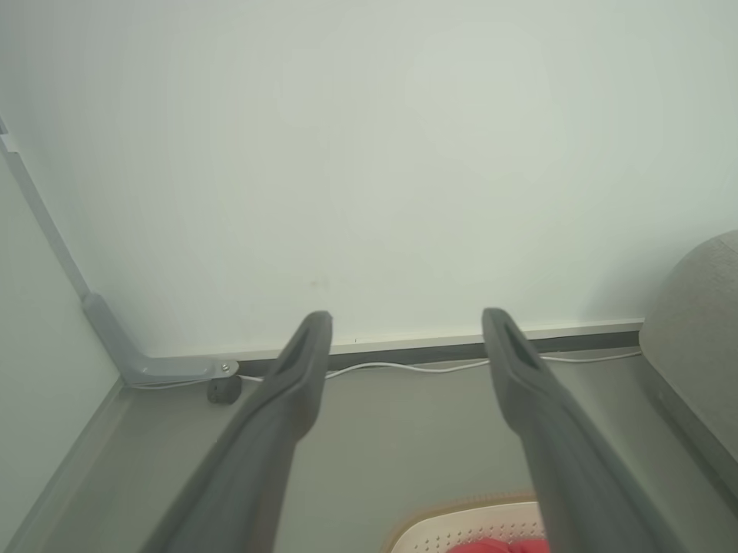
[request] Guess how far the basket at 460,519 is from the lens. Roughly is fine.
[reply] 391 millimetres
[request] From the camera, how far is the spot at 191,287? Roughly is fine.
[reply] 710 millimetres
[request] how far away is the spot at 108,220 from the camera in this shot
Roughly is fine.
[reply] 641 millimetres
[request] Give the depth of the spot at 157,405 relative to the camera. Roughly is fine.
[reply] 775 millimetres
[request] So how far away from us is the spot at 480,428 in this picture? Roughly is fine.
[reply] 641 millimetres
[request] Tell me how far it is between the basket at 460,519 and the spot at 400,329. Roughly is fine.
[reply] 407 millimetres
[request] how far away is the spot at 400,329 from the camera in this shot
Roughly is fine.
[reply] 763 millimetres
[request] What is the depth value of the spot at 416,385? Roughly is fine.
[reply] 748 millimetres
